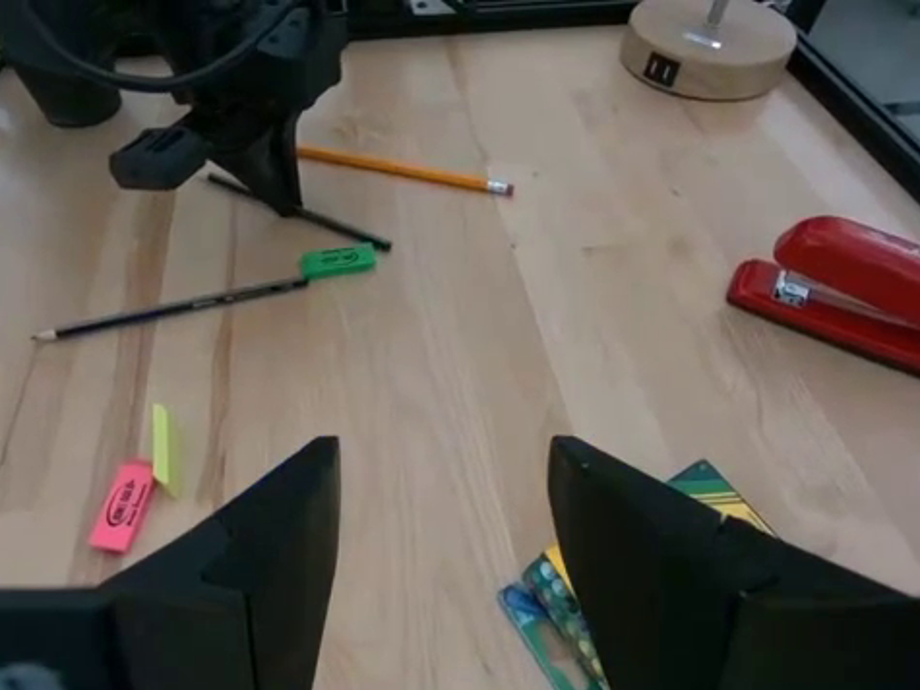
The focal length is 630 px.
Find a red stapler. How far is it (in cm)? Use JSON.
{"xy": [882, 291], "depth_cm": 33.7}
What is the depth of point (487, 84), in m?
0.56
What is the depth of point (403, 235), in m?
0.44
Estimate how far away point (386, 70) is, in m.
0.57
